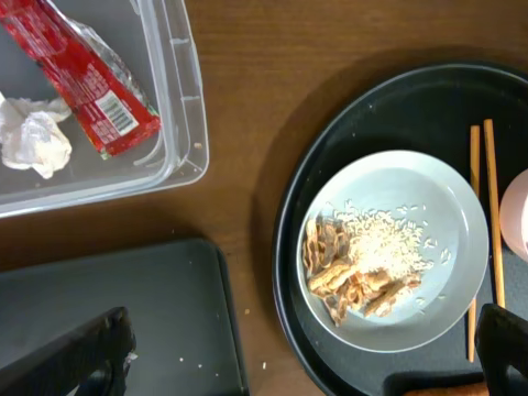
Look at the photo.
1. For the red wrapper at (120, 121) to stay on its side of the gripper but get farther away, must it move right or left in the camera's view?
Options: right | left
left
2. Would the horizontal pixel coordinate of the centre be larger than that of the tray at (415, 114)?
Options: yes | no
no
